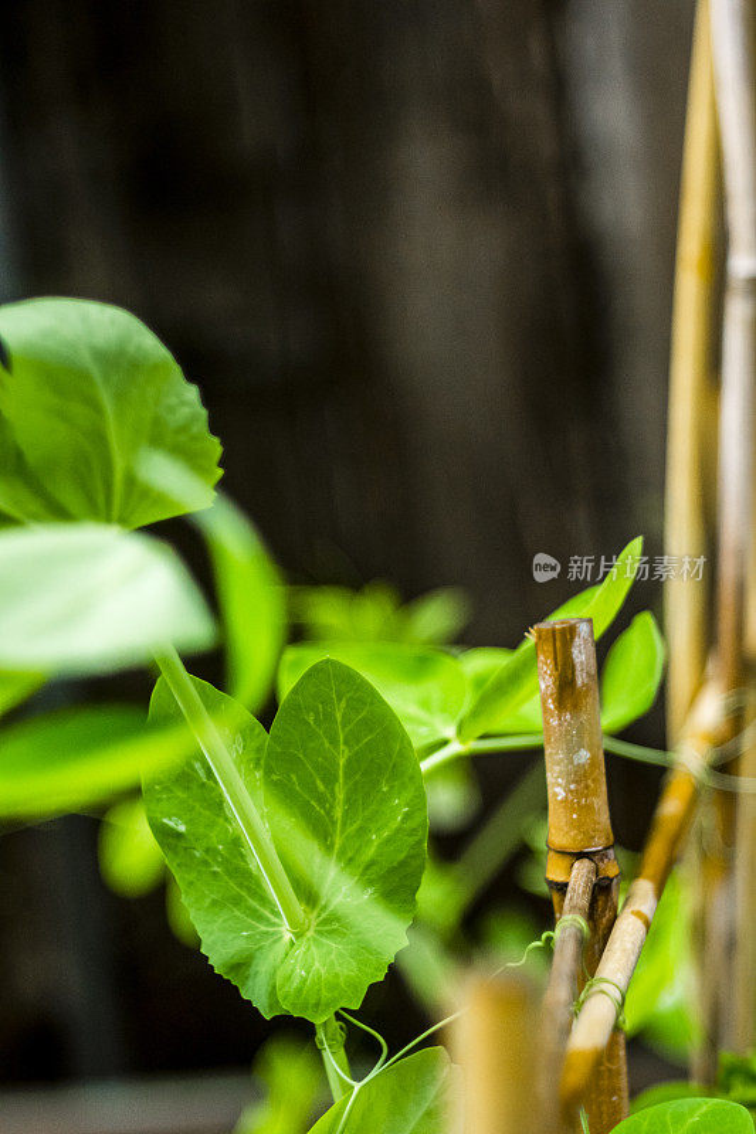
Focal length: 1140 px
[INFO] the cut bamboo end at column 573, row 737 camera range (cm): 23.5
[INFO] width (the cut bamboo end at column 573, row 737) (cm): 1.1
[INFO] the green plant stem at column 231, row 788 z distance from camera (cm): 21.8
